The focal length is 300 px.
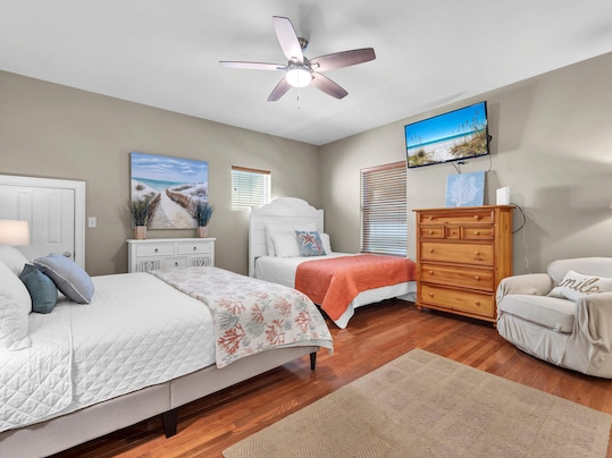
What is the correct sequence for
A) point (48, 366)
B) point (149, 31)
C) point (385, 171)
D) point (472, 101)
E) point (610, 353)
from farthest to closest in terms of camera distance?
point (385, 171) → point (472, 101) → point (149, 31) → point (610, 353) → point (48, 366)

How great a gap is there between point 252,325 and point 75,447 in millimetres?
1042

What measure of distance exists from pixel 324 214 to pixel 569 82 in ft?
12.2

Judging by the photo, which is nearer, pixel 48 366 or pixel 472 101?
pixel 48 366

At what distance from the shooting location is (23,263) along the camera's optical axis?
6.77 ft

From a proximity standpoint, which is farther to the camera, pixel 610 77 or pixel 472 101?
pixel 472 101

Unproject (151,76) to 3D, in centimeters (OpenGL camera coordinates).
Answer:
(-157, 156, -313)

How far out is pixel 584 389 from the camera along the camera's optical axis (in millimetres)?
1923

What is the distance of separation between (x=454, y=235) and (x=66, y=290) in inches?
137

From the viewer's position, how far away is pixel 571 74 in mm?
2807

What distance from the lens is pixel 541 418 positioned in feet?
5.34

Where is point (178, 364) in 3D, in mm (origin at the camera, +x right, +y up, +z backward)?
(-666, -716, -1595)

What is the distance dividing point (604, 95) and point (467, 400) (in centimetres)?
301

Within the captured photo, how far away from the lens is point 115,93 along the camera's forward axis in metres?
3.55

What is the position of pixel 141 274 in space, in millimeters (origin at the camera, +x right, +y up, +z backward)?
(-1579, -445, -2936)

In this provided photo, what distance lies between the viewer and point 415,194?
4182mm

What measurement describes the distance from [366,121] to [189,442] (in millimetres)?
4212

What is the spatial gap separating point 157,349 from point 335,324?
7.06ft

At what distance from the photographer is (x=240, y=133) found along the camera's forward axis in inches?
184

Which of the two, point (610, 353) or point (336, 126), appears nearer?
point (610, 353)

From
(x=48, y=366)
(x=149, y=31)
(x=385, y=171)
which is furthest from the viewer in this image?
(x=385, y=171)

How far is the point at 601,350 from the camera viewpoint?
196cm

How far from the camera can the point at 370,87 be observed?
3.32 metres
